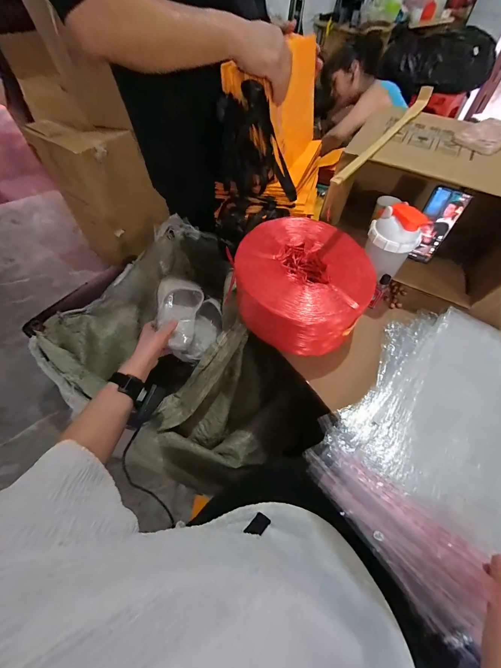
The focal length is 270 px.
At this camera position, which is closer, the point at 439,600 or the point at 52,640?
the point at 52,640

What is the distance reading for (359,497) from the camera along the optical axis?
420 millimetres

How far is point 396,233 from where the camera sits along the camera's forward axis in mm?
540

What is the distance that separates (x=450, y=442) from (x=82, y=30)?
34.13 inches

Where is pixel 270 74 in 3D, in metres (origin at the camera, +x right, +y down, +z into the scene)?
(0.038, -0.489, 0.506)

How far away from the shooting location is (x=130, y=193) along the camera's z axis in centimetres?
138.2

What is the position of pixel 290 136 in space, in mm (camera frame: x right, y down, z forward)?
(108, -525, 717)

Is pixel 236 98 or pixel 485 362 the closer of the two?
pixel 485 362

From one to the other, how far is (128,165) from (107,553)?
60.54 inches

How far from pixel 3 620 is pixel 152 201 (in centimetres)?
163.8

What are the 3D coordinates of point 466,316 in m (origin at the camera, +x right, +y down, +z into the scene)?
(0.451, -0.037, 0.561)

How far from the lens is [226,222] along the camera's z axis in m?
0.69

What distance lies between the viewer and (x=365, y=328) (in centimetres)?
58.1

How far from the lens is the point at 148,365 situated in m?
0.55

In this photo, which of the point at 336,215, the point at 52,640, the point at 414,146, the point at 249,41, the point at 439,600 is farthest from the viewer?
the point at 336,215

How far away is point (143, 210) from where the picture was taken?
4.843ft

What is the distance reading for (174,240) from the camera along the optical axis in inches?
30.06

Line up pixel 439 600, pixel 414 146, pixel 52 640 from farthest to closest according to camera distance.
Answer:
pixel 414 146 → pixel 439 600 → pixel 52 640

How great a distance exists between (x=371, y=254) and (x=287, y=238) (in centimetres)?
19.6

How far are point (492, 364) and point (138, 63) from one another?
82.3cm

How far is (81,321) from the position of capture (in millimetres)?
720

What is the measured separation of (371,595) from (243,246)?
0.65 meters
